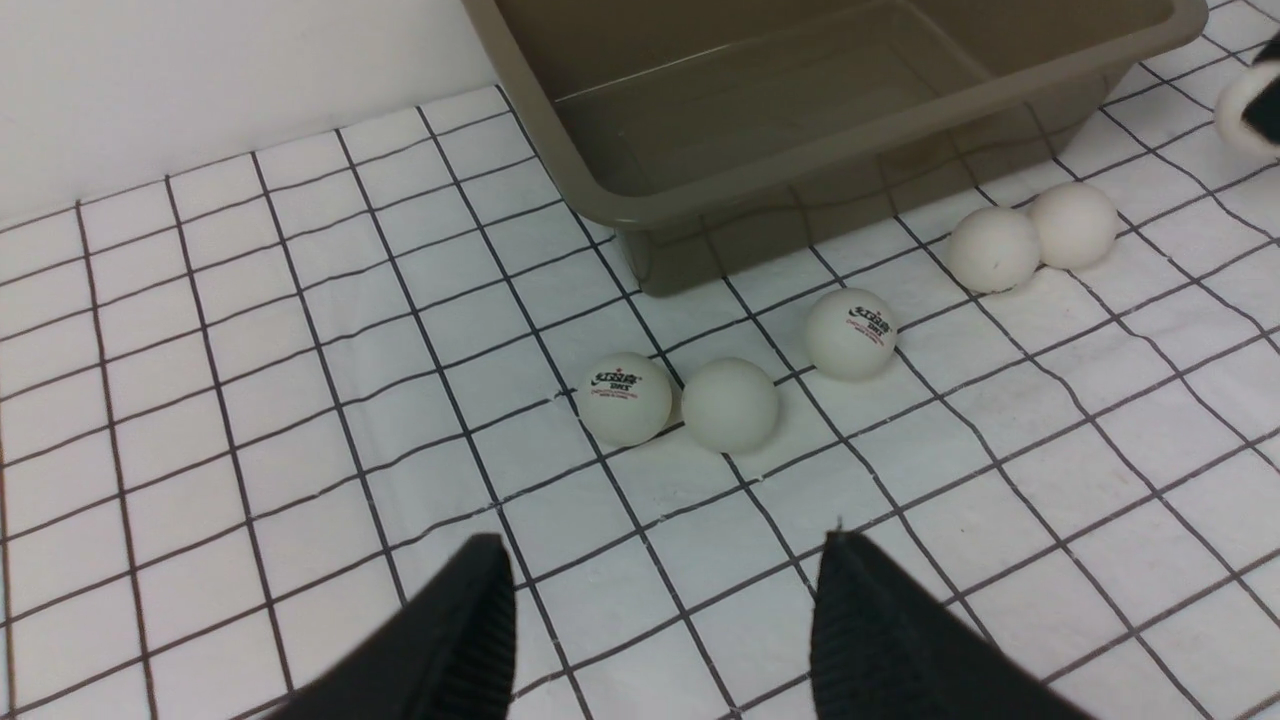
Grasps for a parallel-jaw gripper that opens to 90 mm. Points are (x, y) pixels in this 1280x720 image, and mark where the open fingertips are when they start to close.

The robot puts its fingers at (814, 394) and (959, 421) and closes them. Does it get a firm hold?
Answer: No

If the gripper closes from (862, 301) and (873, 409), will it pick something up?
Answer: Yes

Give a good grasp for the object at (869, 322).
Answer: [[778, 339], [914, 366]]

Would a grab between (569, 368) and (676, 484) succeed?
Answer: Yes

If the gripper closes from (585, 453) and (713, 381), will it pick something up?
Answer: No

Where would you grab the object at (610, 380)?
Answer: [[561, 483], [680, 353]]

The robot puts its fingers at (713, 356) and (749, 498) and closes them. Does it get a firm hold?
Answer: Yes

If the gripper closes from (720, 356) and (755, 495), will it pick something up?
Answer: Yes

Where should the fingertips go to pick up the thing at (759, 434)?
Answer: [[724, 352], [737, 499]]

